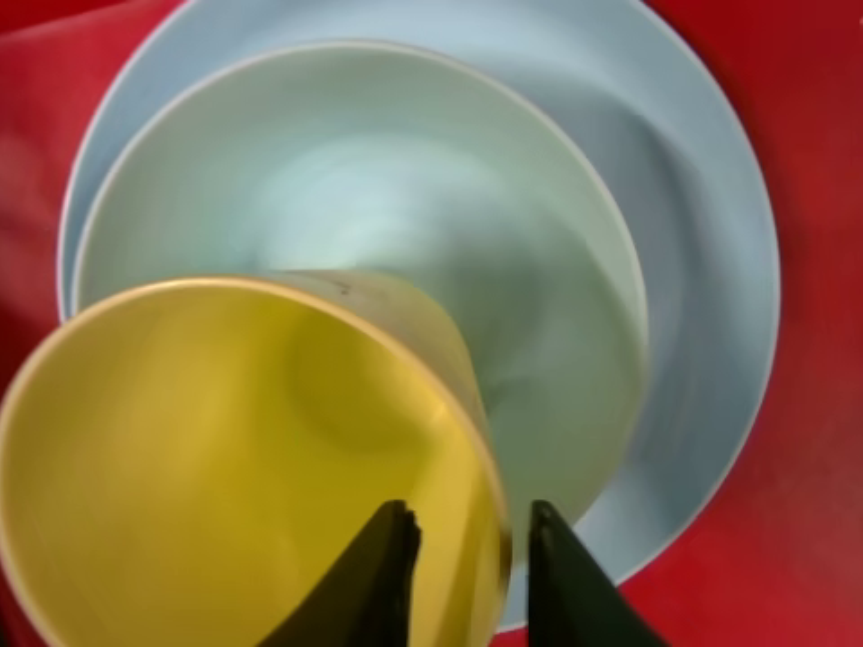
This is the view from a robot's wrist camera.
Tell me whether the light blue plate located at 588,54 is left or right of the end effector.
right
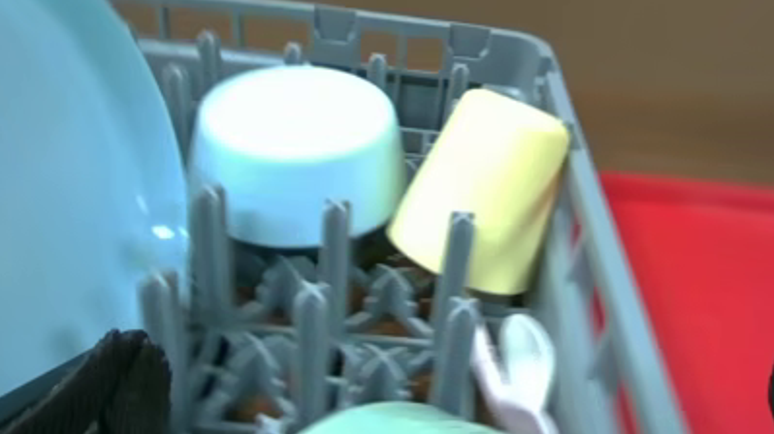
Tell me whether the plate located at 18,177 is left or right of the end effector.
left
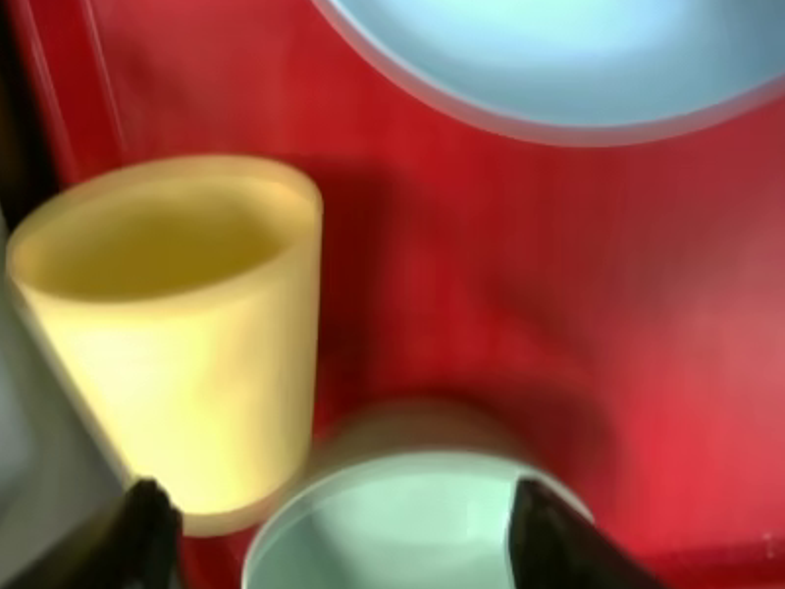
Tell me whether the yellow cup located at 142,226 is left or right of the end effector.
left
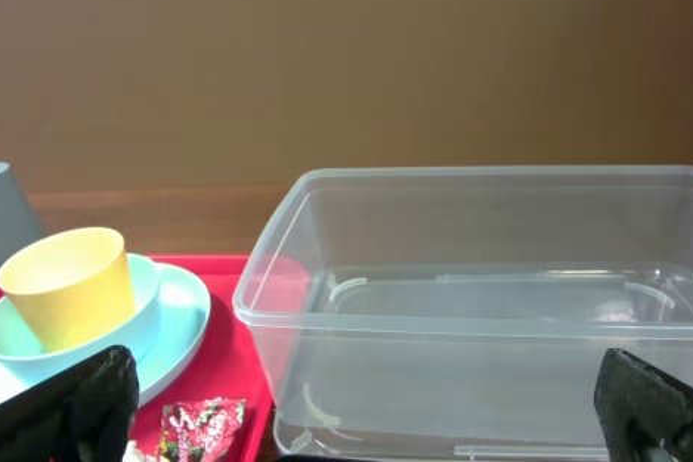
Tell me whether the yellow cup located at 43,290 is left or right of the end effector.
left
